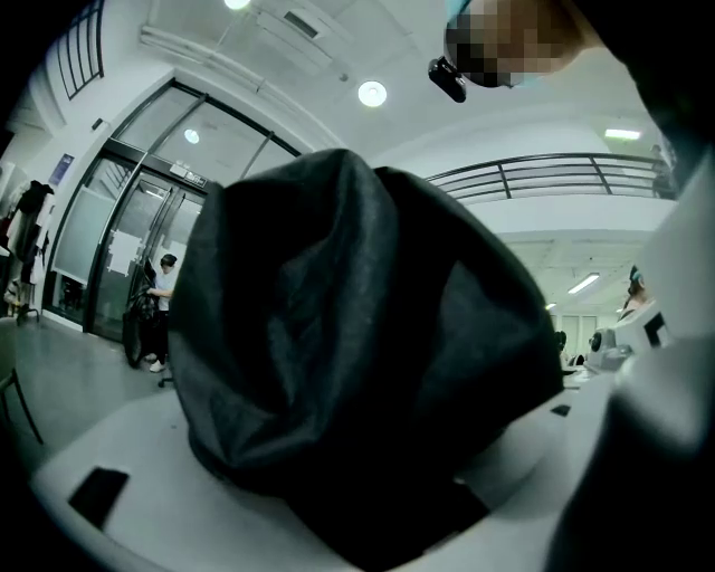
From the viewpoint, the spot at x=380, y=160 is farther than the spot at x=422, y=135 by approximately seventy-one centimetres.
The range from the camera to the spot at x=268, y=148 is two hundred thirty-two centimetres.
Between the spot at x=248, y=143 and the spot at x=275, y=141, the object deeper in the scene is the spot at x=275, y=141.
